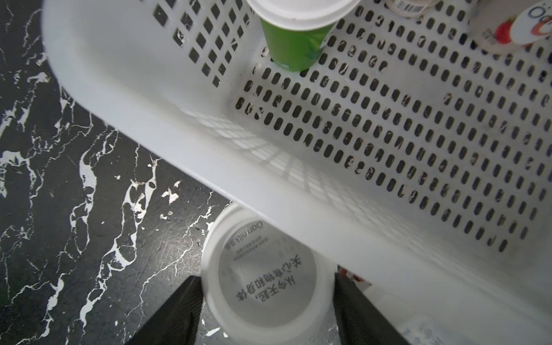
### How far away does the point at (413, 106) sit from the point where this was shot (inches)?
6.3

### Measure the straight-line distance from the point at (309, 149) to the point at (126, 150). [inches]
6.6

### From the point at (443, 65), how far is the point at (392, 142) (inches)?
2.9

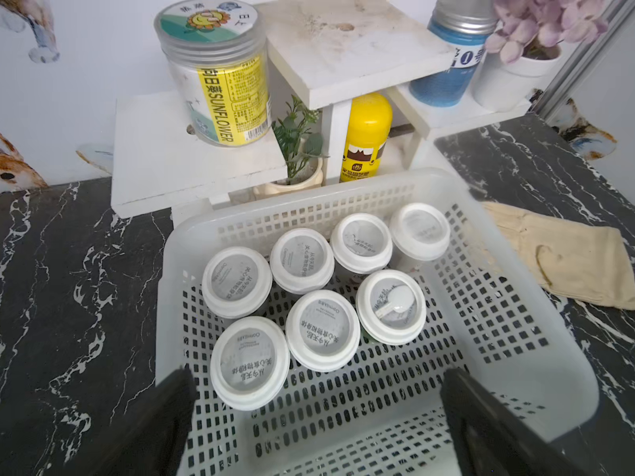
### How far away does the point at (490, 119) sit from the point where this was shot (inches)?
12.2

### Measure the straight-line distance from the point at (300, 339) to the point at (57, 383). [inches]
11.0

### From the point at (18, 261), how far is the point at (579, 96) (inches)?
40.0

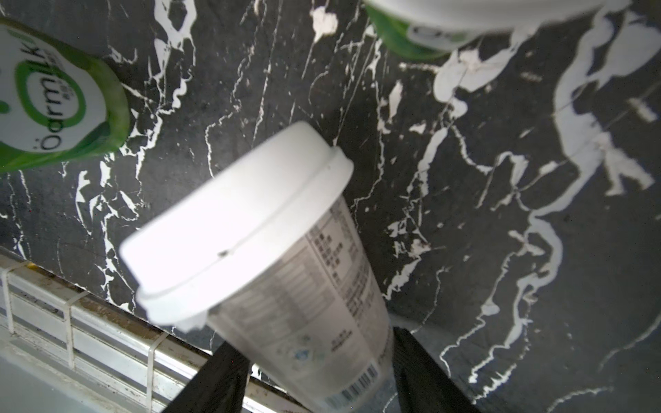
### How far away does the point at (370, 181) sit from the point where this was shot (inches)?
4.1

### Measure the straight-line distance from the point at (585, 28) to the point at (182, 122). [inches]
6.4

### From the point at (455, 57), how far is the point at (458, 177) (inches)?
1.6

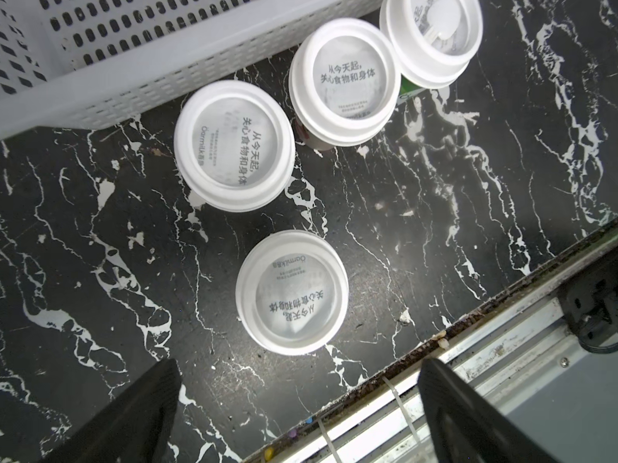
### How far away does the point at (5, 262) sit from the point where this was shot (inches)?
7.4

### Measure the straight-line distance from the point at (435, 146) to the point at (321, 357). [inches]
8.6

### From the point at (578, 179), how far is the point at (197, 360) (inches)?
16.8

